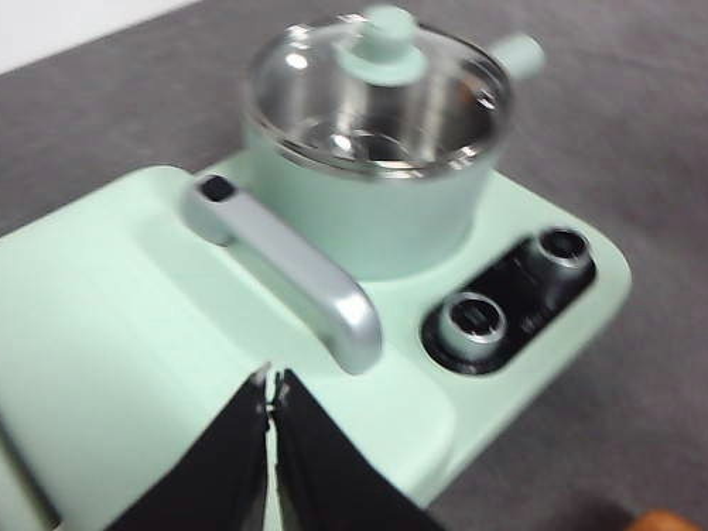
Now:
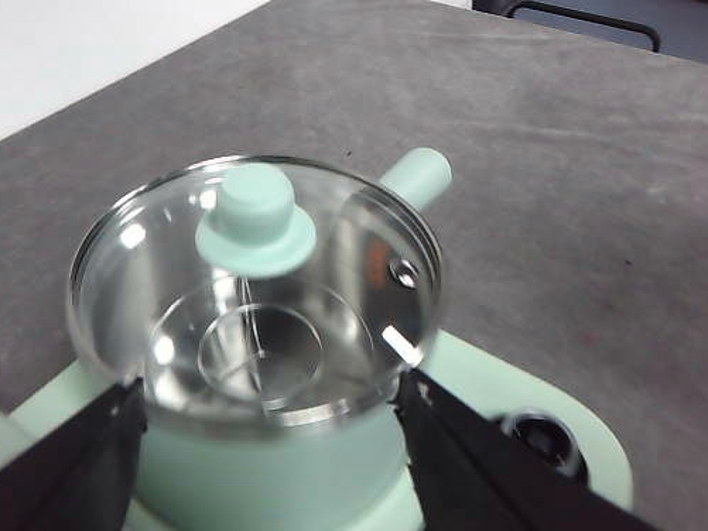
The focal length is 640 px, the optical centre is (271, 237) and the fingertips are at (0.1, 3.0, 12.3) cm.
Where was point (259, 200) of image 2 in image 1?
[392, 28]
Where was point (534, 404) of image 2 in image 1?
[566, 224]
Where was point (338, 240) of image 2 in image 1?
[432, 93]
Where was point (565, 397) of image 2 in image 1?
[593, 229]
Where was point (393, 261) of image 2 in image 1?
[476, 92]
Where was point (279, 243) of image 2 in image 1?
[398, 65]
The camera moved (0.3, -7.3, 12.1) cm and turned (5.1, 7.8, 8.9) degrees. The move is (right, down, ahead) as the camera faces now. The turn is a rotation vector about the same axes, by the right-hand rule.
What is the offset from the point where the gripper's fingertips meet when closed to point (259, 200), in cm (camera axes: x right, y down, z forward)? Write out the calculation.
Match in image 1: (392, 28)
Lens distortion: small
With the camera's turn undone = (392, 28) rotated by (-5.1, -7.8, -8.9) degrees = (274, 83)
Parallax in y = 83 - 200 = -117 px
Pixels from centre = 83 - 237 = -154 px
Depth = (focal length × move down - pixels from centre × move ahead) / parallax = (640 × (-7.3) - (-154) × 12.1) / (-117) = (-4672 - (-1863.4)) / (-117) = -2808.6 / (-117) = 24.0 cm
Right of the camera = (x - centre x) × depth / focal length = (259 - 271) × 24.0 / 640 = -0.5 cm
Down from the camera = (y - centre y) × depth / focal length = (200 - 237) × 24.0 / 640 = -1.4 cm
From the fingertips = (right, down, depth) - fingertips = (-0.5, -1.4, 24.0) - (0.1, 3.0, 12.3) = (-0.6, -4.4, 11.7) cm
Would the fingertips close on that exact spot? no
